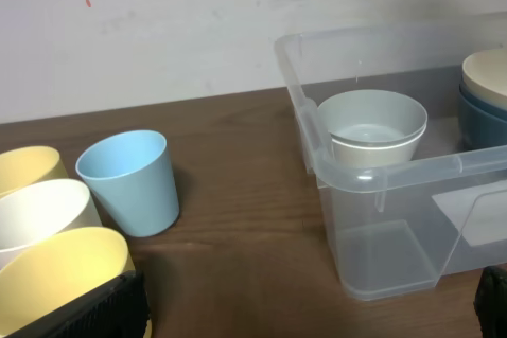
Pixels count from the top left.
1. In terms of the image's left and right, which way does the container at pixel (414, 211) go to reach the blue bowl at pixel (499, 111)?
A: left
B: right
B: right
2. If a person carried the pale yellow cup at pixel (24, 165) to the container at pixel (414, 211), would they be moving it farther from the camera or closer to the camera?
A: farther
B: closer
B: closer
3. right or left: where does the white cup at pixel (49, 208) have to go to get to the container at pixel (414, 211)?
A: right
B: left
A: right
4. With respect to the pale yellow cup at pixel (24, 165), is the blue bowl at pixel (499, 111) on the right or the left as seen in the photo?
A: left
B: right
B: right
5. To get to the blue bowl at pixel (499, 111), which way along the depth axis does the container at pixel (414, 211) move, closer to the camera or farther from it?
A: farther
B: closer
A: farther
